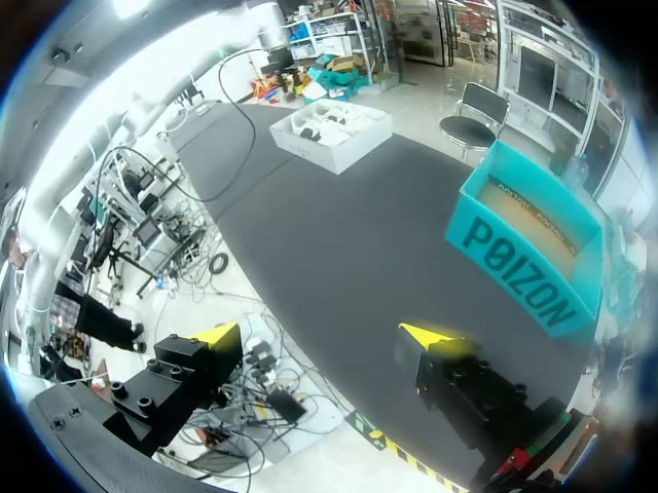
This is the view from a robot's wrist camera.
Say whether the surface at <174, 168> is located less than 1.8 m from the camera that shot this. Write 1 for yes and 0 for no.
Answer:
0
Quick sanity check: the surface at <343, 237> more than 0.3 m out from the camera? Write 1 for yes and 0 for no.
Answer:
1
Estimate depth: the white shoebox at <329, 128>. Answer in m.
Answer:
approximately 0.68 m
